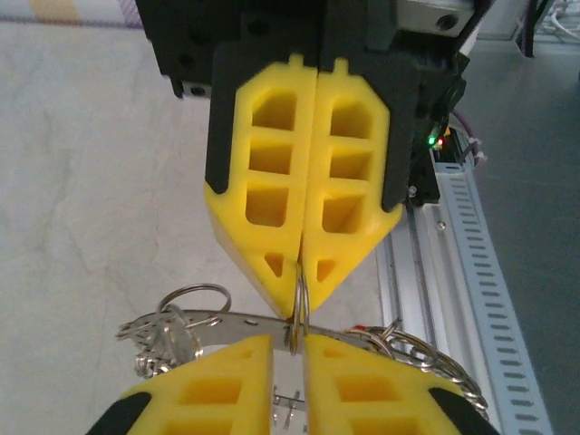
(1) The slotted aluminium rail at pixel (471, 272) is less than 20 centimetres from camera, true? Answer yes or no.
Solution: No.
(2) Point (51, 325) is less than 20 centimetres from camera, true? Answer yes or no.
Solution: No.
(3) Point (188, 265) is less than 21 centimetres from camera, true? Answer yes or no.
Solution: No.
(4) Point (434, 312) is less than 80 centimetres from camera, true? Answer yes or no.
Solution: Yes.
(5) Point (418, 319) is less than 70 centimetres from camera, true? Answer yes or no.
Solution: Yes.
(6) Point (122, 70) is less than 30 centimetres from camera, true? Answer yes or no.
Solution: No.
